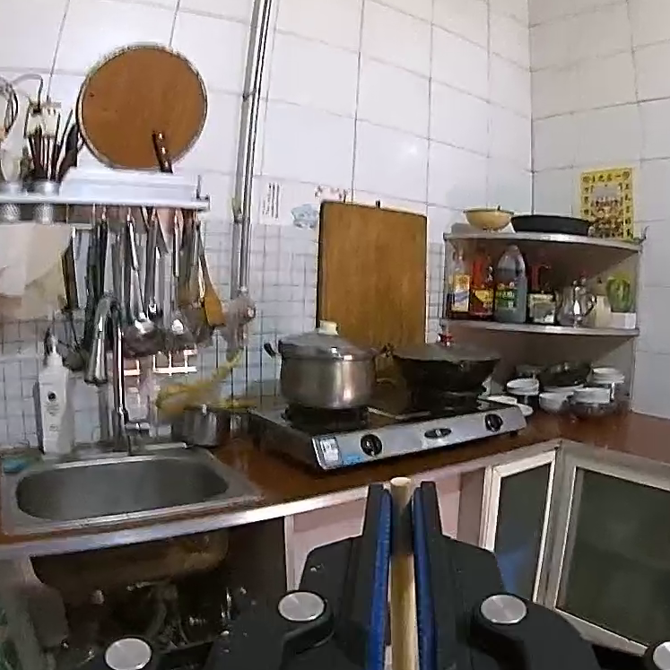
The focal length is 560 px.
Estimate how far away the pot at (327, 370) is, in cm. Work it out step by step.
Actual size ≈ 24.2 cm
Opposite edges: (281, 387), (375, 351)
Apparent size = √((375 − 281)² + (387 − 351)²) = 101 px
Distance = focal length × actual size / apparent size = 560 × 24.2 / 101 = 134.2 cm
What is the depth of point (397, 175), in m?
1.831
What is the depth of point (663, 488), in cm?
133.1
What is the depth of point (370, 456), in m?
1.222
